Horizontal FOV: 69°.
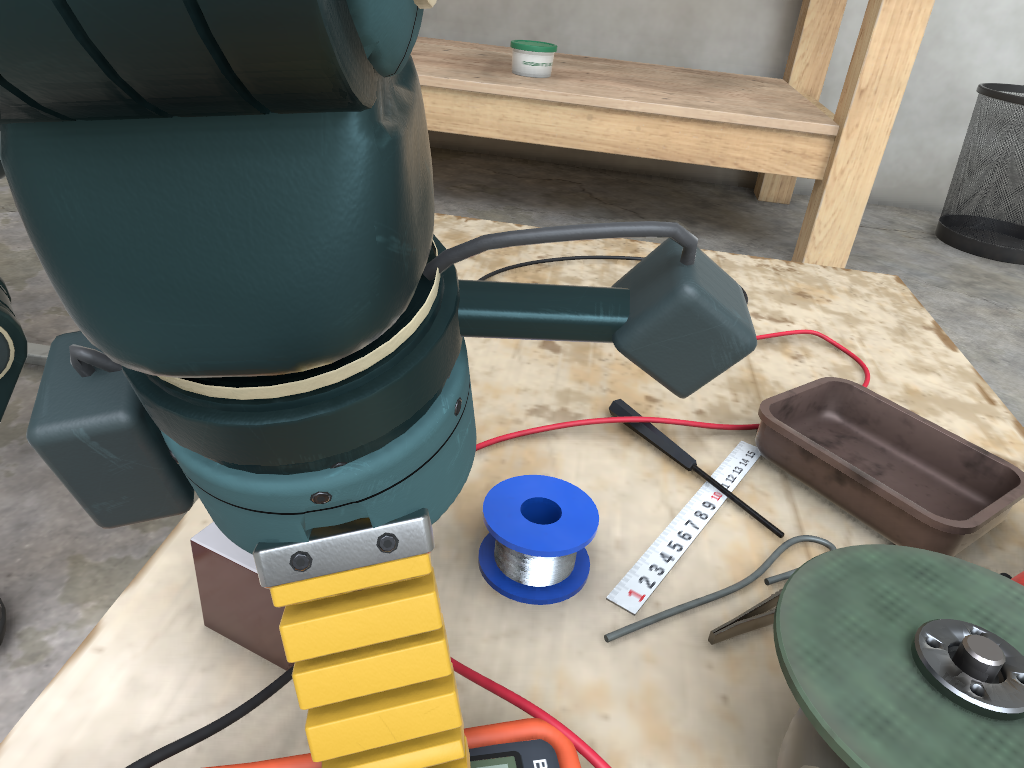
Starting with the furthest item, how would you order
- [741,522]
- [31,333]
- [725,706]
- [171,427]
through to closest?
[31,333]
[741,522]
[725,706]
[171,427]

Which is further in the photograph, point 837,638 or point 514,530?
point 514,530

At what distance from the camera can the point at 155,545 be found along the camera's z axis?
59.6cm

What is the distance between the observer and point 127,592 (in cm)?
30.0

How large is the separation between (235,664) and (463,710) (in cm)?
8.6

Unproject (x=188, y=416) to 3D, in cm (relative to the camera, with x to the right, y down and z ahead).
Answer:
(-5.8, 0.6, 13.4)

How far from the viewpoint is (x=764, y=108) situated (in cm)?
121.6

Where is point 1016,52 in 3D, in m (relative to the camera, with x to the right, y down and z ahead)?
(1.038, -0.682, 1.540)

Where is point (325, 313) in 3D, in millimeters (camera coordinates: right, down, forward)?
(-29, -11, 116)

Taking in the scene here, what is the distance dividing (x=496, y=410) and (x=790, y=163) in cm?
94.1

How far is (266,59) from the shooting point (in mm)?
88

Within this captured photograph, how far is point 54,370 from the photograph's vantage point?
159 millimetres

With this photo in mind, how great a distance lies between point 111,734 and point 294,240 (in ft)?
0.72

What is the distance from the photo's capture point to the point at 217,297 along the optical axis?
113 millimetres

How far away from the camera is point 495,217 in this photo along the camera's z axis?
1.39 m

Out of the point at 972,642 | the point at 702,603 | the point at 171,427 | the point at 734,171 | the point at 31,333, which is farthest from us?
the point at 734,171

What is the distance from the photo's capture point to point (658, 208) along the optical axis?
153.4cm

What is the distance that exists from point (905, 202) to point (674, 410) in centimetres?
154.9

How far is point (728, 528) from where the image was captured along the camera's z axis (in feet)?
1.21

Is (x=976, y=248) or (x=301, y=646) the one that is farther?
(x=976, y=248)

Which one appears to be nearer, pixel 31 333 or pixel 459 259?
pixel 459 259

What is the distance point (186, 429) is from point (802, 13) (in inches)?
66.26

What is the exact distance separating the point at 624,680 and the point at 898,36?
1103 mm
